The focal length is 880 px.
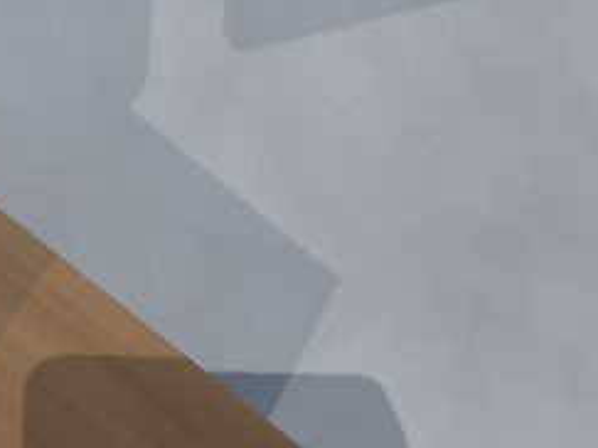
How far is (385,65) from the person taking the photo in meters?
0.181

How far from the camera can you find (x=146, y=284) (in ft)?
0.505

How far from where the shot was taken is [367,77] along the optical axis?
17.9 cm

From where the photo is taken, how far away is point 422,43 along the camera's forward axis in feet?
0.608

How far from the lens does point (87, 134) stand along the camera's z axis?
0.154 metres

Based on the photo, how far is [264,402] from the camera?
0.159 meters
